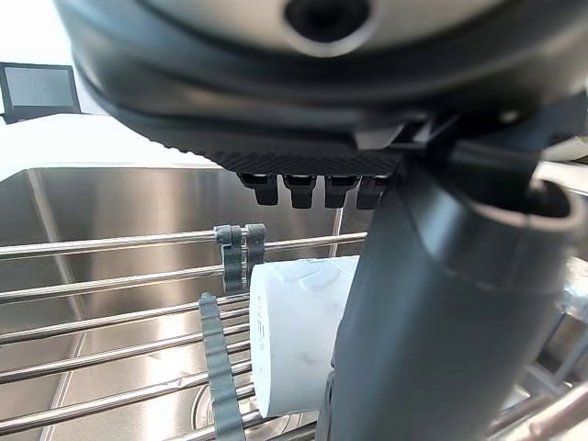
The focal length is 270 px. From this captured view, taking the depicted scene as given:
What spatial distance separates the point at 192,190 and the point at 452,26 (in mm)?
350

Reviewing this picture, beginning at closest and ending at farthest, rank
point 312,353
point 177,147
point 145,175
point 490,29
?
point 490,29, point 177,147, point 312,353, point 145,175

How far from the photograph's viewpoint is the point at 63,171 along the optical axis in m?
0.301

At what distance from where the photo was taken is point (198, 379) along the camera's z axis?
15.5 cm

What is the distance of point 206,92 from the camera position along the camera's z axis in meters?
0.045

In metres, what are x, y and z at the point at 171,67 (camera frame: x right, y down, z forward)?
(-0.020, -0.025, 0.042)

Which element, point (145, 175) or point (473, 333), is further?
point (145, 175)

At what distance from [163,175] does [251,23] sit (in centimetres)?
33.9

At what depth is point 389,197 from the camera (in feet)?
0.188

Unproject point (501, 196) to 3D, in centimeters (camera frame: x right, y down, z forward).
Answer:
(3.3, -0.6, 4.7)

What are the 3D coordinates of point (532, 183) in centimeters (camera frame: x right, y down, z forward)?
(3.8, -0.9, 4.7)

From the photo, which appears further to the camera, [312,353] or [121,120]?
[312,353]

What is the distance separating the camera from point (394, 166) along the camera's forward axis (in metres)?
0.063

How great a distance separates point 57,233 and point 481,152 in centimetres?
39.8

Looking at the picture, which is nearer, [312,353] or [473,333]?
[473,333]

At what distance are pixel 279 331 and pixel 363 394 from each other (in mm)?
76

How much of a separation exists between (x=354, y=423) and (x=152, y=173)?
34.4 cm

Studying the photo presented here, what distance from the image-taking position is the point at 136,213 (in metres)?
0.332

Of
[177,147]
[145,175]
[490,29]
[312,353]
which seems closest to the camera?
[490,29]

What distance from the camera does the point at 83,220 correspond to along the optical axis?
0.314 metres

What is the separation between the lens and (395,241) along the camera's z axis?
53 mm

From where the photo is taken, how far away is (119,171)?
316 mm

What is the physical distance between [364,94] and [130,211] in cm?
36.0
